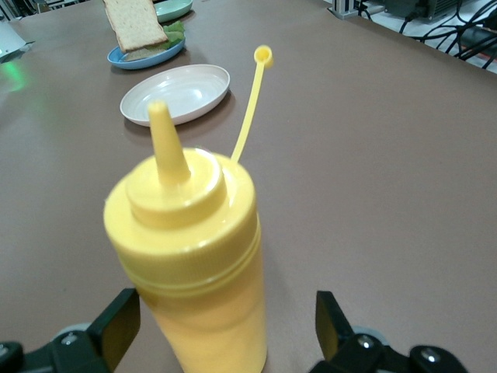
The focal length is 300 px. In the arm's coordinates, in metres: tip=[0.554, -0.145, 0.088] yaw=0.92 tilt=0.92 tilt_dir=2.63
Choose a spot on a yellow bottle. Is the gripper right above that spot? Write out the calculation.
Yellow bottle: pixel (182, 217)
Where the gripper would land: (230, 297)
Gap right in the image ~ 0.000 m
Gap up in the image ~ -0.005 m, ignoring height (the point only appears above the landing spot because of the viewpoint)
Image right, in the arm's axes = (cos(yaw), sin(yaw)) = (cos(0.92), sin(0.92)) = (0.606, 0.796)
Image up, in the arm's axes = (-sin(yaw), cos(yaw)) = (-0.796, 0.606)
Move = gap right * image right + gap up * image up = 0.000 * (0.606, 0.796) + (-0.005) * (-0.796, 0.606) = (0.004, -0.003) m
Target = tip + move = (0.554, -0.145) + (0.004, -0.003) = (0.558, -0.148) m
Length of the move = sqrt(0.004**2 + (-0.003)**2) = 0.005 m
Lined up (within 0.02 m)? 0.005 < 0.02, so yes
